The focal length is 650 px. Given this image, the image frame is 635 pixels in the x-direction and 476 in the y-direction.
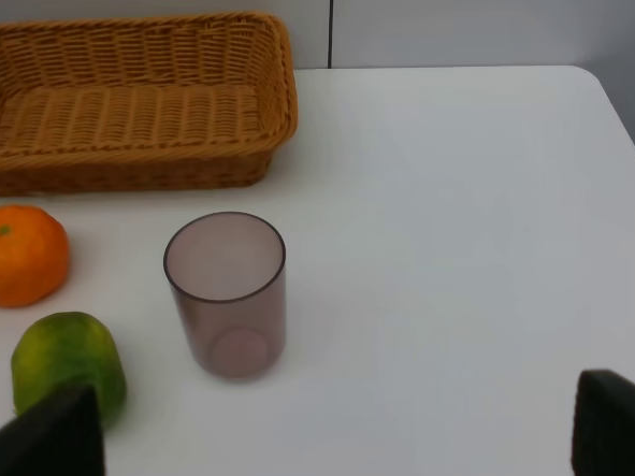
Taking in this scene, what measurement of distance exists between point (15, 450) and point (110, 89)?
623 mm

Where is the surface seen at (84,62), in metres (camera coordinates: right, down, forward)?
(-0.229, -0.172, 0.642)

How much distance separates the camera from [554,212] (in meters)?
0.542

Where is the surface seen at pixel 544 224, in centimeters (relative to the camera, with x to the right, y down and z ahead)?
(18.5, -1.1, 53.3)

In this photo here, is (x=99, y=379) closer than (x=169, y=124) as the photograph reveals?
Yes

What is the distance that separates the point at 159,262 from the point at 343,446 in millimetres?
203

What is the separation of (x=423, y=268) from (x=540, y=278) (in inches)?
3.42

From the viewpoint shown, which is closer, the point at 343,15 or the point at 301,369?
the point at 301,369

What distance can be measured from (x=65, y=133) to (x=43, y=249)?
20.8 cm

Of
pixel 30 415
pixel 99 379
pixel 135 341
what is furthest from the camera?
pixel 135 341

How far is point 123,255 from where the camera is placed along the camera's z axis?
50.2 cm

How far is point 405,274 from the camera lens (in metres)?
0.492

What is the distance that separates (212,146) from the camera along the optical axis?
49.4cm

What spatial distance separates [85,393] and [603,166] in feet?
1.860

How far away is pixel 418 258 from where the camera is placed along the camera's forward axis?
1.655ft

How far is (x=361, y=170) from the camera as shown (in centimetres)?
58.1

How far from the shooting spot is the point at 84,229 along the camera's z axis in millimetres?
521

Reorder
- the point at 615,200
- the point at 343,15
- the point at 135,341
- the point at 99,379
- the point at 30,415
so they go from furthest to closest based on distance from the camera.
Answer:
the point at 343,15
the point at 615,200
the point at 135,341
the point at 99,379
the point at 30,415

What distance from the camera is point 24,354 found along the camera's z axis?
0.372 meters

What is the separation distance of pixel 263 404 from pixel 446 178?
27.0cm

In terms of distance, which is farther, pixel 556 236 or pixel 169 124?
pixel 169 124

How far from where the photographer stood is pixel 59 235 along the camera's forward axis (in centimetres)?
45.8

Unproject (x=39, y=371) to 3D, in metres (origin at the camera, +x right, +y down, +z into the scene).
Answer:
(-0.155, 0.074, 0.363)
